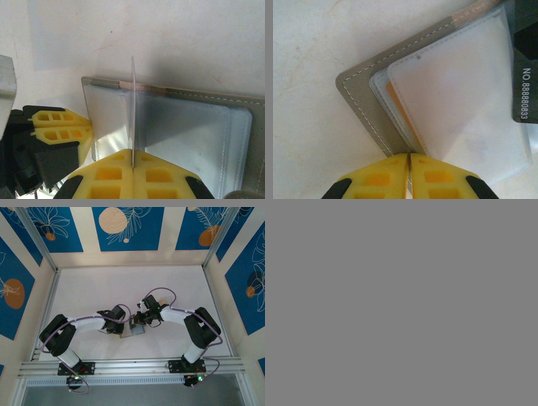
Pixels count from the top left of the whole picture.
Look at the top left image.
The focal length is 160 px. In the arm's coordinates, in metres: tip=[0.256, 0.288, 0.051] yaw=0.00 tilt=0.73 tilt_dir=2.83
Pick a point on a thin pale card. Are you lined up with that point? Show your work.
Thin pale card: pixel (133, 104)
Spot straight below the gripper: (162, 137)
Gap right in the image ≈ -0.028 m
Gap up in the image ≈ 0.020 m
Image right, in the arm's axes = (cos(yaw), sin(yaw)) = (cos(0.00), sin(0.00)) = (1.000, 0.000)
Image up, in the arm's axes = (-sin(yaw), cos(yaw)) = (0.000, 1.000)
Move = gap right × image right + gap up × image up = -0.028 × (1.000, 0.000) + 0.020 × (0.000, 1.000) = (-0.028, 0.020) m
Target = tip + move = (0.256, 0.288) + (-0.028, 0.020) = (0.228, 0.308) m
Distance to move = √((-0.028)² + 0.020²) = 0.034 m
Lined up (within 0.02 m)? 0.034 ≥ 0.02, so no
